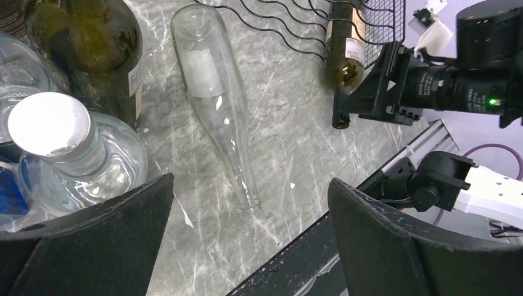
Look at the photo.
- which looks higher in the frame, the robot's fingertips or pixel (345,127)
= Pixel (345,127).
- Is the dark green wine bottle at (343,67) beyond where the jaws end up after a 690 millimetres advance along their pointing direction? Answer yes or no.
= No.
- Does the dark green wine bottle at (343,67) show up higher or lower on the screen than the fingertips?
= Higher.
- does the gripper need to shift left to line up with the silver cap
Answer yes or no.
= Yes.
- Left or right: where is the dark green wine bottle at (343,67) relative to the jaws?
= right
